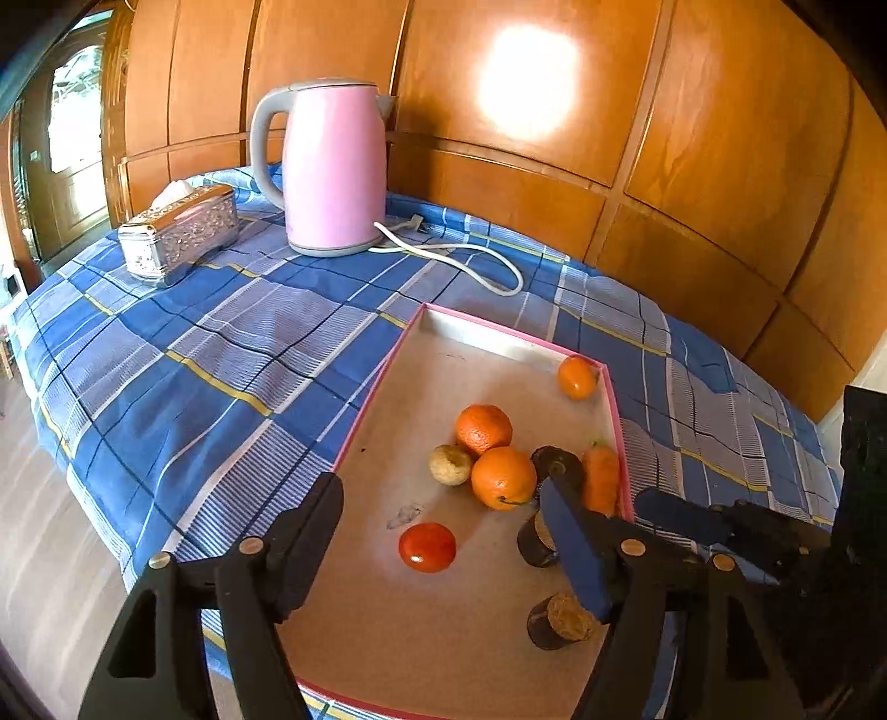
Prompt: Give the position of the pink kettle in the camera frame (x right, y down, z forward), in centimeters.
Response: (-13.7, -23.5, 36.5)

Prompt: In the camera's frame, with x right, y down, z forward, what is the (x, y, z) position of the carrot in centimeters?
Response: (11.4, 5.4, 22.3)

